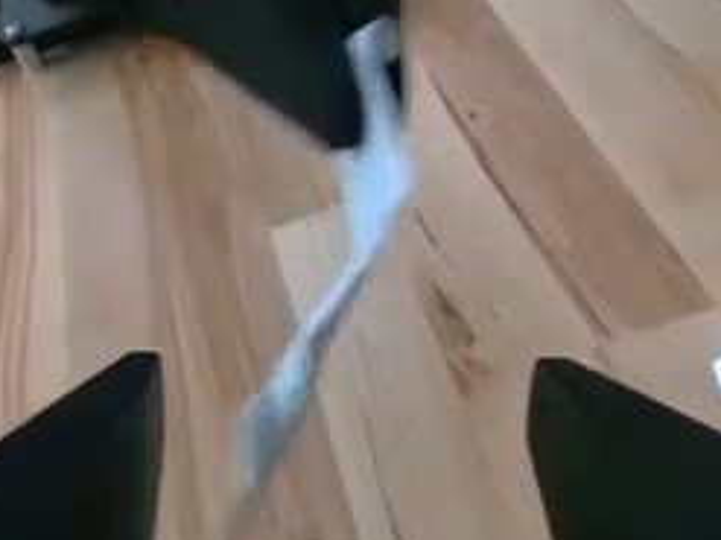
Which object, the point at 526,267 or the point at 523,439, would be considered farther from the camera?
the point at 526,267

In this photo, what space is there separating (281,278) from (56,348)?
92 mm

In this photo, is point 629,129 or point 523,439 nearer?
point 523,439

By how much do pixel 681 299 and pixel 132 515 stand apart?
266mm

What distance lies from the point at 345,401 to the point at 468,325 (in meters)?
0.051

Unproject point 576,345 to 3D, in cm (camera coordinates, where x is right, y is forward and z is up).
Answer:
(6.9, 31.8, -2.5)

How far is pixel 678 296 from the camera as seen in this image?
32.4 cm

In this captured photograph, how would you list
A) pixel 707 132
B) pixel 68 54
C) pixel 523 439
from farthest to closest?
pixel 68 54
pixel 707 132
pixel 523 439

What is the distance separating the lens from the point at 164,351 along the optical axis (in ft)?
1.142

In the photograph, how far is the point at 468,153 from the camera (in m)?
0.392

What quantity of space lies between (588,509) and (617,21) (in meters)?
0.377

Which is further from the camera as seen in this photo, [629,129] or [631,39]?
[631,39]

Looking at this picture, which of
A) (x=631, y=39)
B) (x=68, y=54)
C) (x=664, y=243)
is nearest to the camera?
(x=664, y=243)

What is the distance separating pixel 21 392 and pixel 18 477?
295 mm

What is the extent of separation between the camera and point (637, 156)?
373 mm

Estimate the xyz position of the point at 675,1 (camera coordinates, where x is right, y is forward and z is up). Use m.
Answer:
(0.140, 0.435, 0.120)

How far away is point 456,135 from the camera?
40.1 centimetres

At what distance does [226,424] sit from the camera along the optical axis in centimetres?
32.1

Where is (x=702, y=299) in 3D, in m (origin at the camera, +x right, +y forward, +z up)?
(0.110, 0.321, -0.009)

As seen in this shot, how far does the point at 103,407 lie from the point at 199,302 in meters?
0.278

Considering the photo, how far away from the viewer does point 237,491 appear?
0.302 metres

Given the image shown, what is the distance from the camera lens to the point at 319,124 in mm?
110

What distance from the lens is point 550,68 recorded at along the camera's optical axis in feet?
1.377
